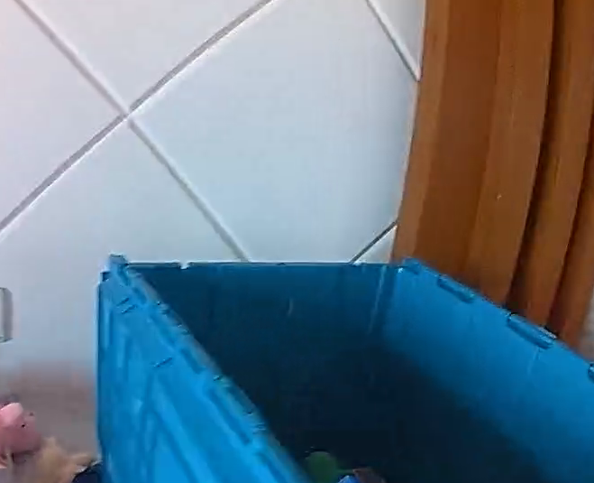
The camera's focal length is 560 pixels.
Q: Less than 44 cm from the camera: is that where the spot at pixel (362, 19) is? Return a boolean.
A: False
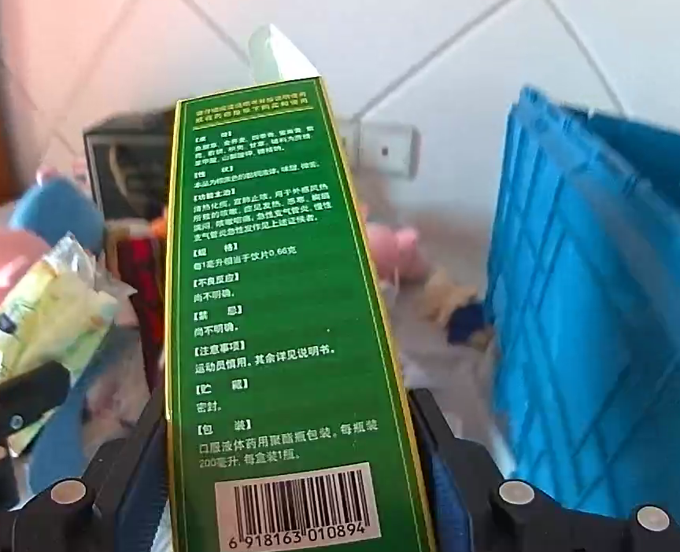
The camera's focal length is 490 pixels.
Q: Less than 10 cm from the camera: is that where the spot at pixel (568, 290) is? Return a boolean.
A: False
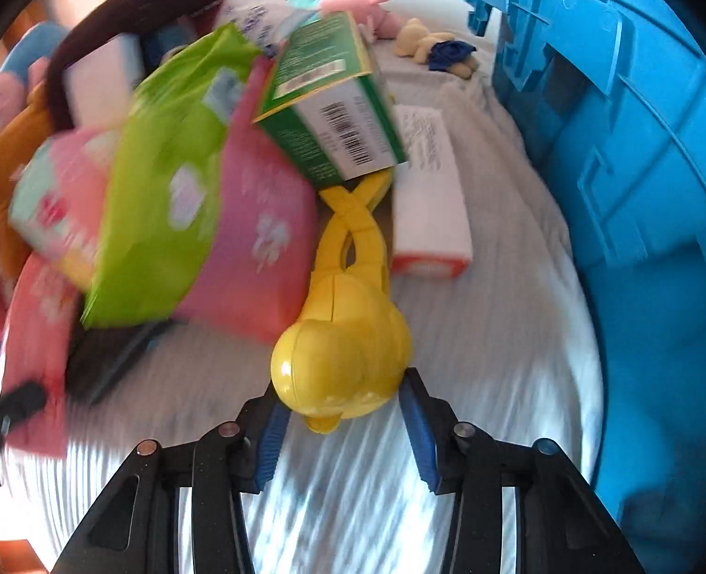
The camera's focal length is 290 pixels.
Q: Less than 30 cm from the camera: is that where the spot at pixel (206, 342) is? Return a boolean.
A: True
